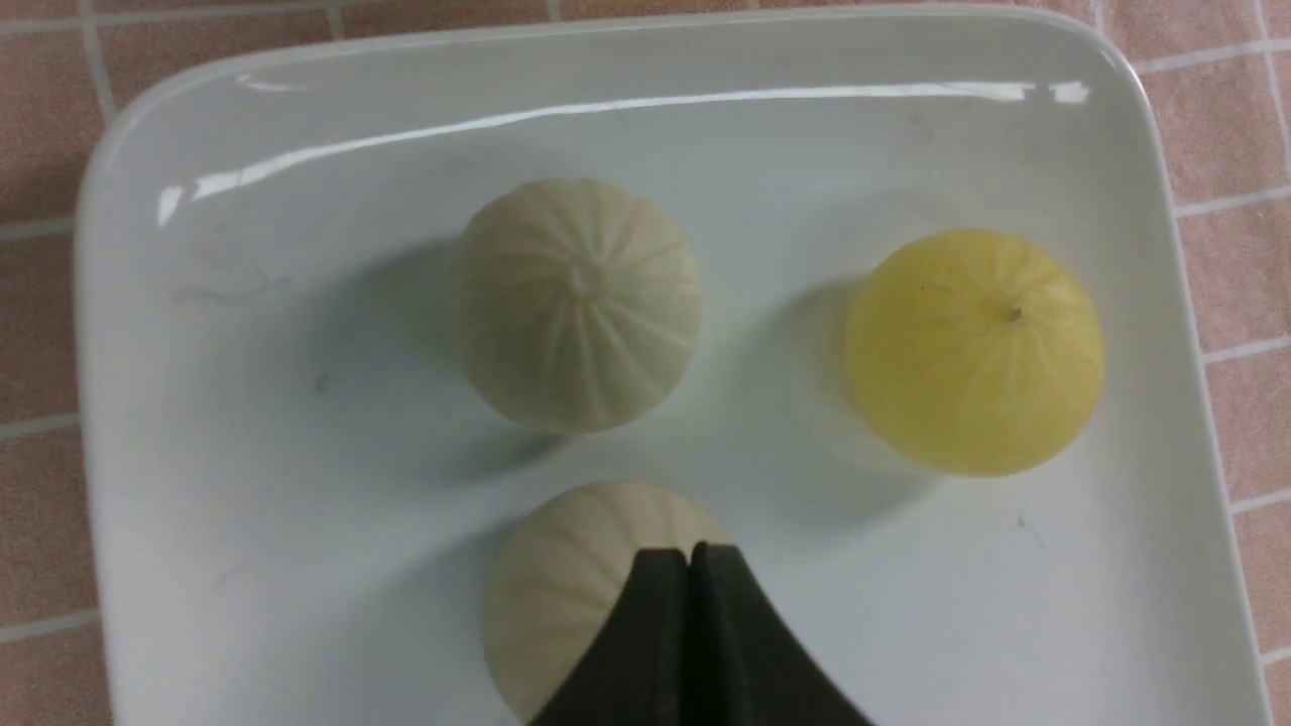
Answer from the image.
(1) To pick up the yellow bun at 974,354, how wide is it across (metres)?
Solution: 0.05
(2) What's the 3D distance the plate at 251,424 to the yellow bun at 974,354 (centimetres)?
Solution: 15
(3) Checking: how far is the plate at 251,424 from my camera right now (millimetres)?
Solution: 188
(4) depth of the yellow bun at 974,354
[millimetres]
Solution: 180
